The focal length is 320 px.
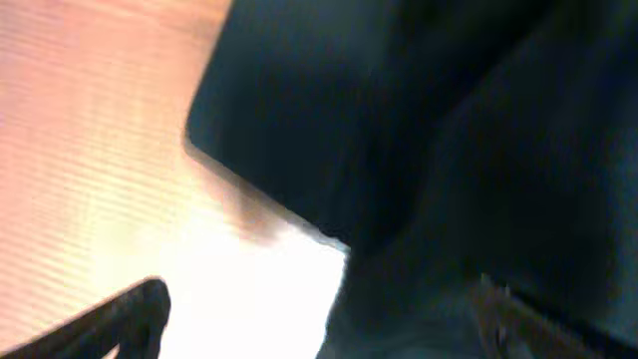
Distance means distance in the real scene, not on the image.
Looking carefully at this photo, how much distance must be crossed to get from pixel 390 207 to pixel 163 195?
0.10 metres

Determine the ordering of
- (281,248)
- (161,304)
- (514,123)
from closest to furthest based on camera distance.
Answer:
(161,304), (514,123), (281,248)

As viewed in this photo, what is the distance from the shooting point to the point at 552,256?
11.7 cm

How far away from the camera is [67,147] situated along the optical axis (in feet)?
0.48

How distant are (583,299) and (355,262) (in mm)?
84

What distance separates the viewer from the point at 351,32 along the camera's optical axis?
0.12m

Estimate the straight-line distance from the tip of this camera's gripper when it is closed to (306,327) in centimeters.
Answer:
5.5

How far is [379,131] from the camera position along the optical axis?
124mm

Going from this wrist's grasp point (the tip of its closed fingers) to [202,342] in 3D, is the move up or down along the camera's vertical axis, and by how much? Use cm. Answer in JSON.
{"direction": "down", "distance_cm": 4.2}

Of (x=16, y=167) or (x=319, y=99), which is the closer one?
(x=319, y=99)

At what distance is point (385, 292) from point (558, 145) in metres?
0.08

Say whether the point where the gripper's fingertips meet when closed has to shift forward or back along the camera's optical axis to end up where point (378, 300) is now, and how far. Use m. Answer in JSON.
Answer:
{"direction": "forward", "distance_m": 0.036}

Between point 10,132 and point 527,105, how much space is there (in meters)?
0.22

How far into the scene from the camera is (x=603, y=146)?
111 millimetres

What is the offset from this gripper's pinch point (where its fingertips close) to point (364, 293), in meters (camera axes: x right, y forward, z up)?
(0.018, 0.037, -0.013)

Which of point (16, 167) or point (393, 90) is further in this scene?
point (16, 167)

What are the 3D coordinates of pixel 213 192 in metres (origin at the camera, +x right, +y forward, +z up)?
(-0.046, 0.139, -0.006)

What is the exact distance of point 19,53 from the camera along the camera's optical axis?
0.473ft

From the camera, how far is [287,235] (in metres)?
0.14

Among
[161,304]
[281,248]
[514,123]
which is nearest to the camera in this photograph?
[161,304]

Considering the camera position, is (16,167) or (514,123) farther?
(16,167)

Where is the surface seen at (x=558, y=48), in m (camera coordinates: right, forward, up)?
(0.082, 0.111, 0.045)

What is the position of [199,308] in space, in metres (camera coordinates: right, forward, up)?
(-0.056, 0.147, -0.059)

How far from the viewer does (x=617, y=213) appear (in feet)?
0.37

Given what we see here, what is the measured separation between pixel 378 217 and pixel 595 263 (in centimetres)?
7.8

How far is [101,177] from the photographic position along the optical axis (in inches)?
5.75
